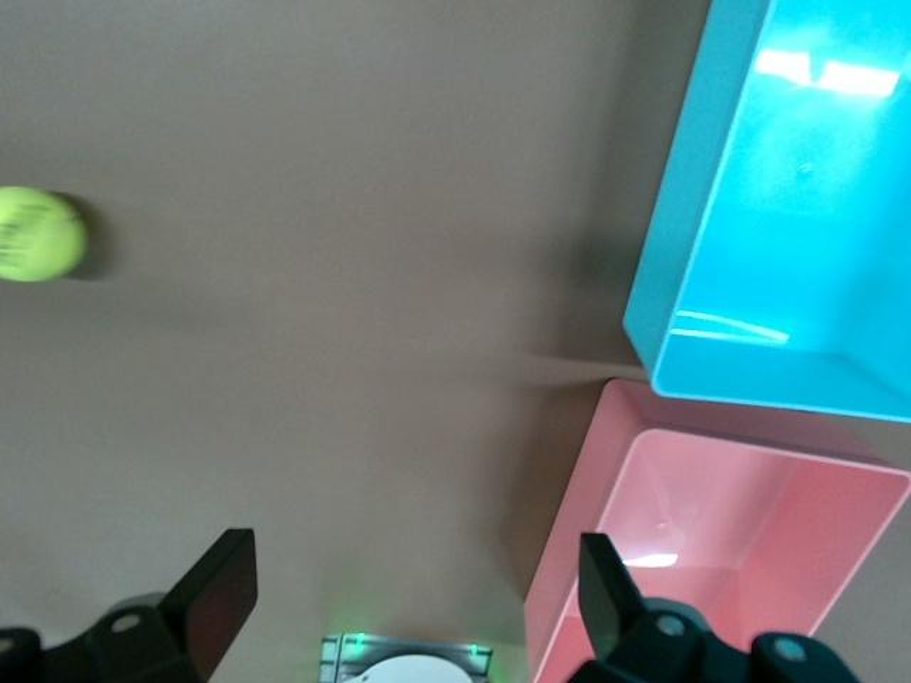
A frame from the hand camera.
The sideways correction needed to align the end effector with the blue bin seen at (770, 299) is 282 mm right.
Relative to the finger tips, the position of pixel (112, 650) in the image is lower.
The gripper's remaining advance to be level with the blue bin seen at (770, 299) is 314 mm.
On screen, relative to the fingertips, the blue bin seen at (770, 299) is higher.
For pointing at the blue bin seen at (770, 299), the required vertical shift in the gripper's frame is up.
